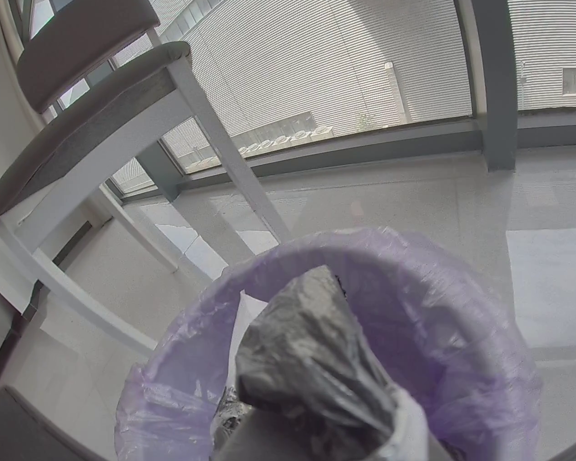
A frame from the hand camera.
Give the depth of pixel (324, 47) relative to the camera. -> From where the picture was taken, pixel (324, 47) is about 50.3 centimetres away.
How far from pixel (273, 97) is pixel (364, 21)? -> The estimated distance from pixel (273, 97) to pixel (364, 21) is 36.9 centimetres.
Is the distance from the camera to pixel (131, 149) smaller than the distance from the camera to pixel (414, 137)? (yes/no) -> yes
What's farther from the viewpoint: pixel (273, 97) or pixel (364, 21)? -> Of pixel (273, 97) and pixel (364, 21), the camera is farther from pixel (273, 97).
Is it pixel (355, 220) or pixel (145, 63) that's farther from the camera? -> In this photo, of pixel (355, 220) and pixel (145, 63), the more distant one is pixel (355, 220).
